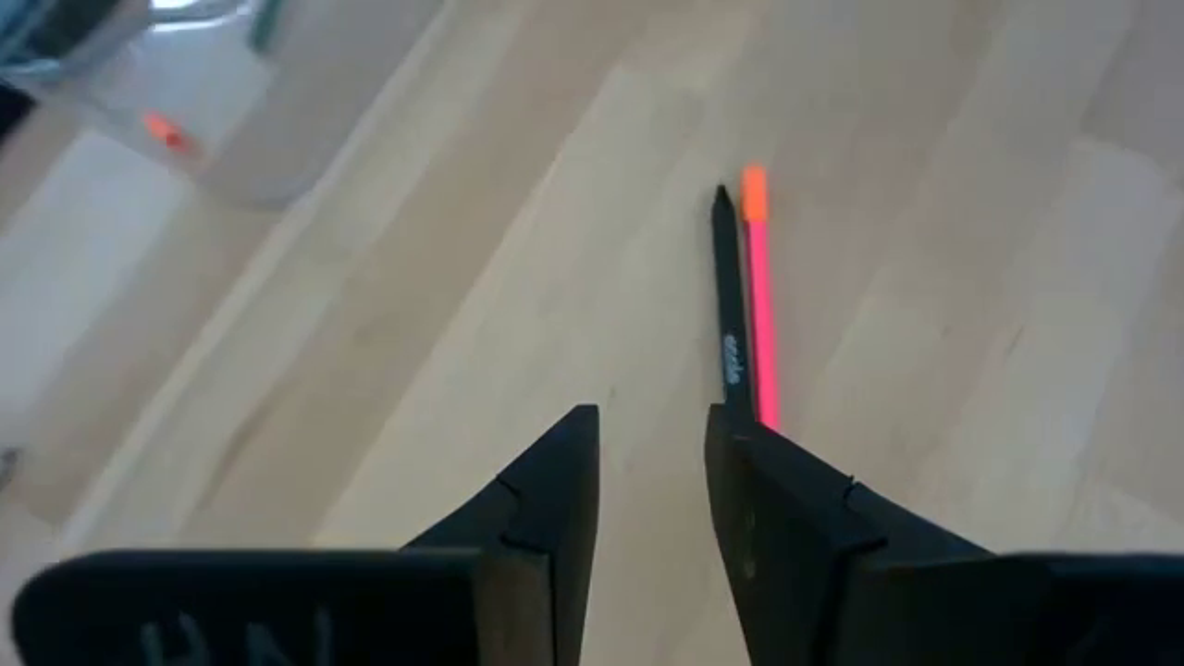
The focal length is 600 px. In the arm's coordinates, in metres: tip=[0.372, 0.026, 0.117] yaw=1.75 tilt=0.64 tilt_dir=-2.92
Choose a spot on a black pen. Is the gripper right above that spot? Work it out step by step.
Black pen: pixel (726, 230)
Going straight down, the gripper lands at: (637, 484)
Offset right in the picture ≈ 0.039 m
Offset up in the picture ≈ 0.101 m
Picture right, in the arm's axes = (cos(yaw), sin(yaw)) = (cos(1.75), sin(1.75)) = (-0.178, 0.984)
Picture up, in the arm's axes = (-sin(yaw), cos(yaw)) = (-0.984, -0.178)
Move = offset right × picture right + offset up × picture up = 0.039 × (-0.178, 0.984) + 0.101 × (-0.984, -0.178) = (-0.106, 0.020) m
Target = tip + move = (0.372, 0.026) + (-0.106, 0.020) = (0.266, 0.046) m
Length of the move = √((-0.106)² + 0.020²) = 0.108 m
Lined up (within 0.02 m)? 0.108 ≥ 0.02, so no
